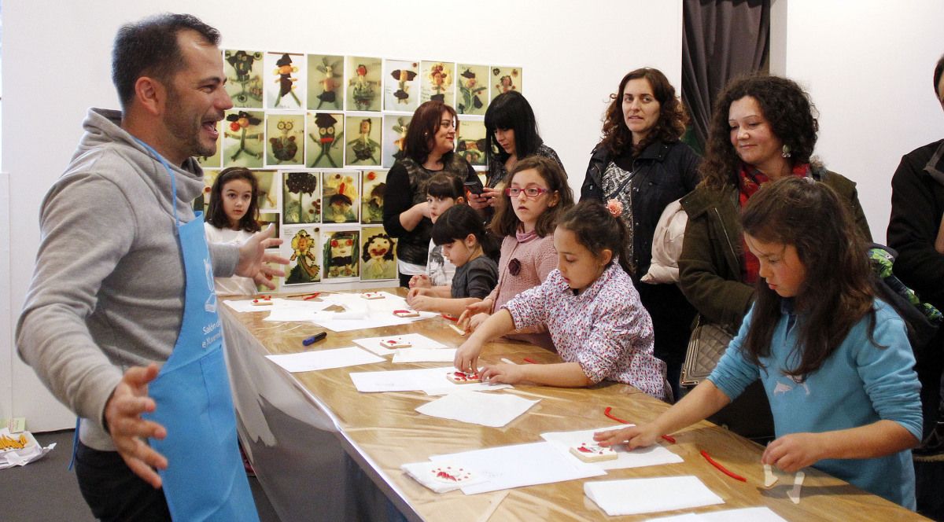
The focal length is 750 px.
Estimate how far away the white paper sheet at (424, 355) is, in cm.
239.3
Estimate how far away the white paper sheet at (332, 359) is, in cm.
236.3
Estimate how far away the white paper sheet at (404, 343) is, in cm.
258.0
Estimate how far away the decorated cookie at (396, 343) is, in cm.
253.7
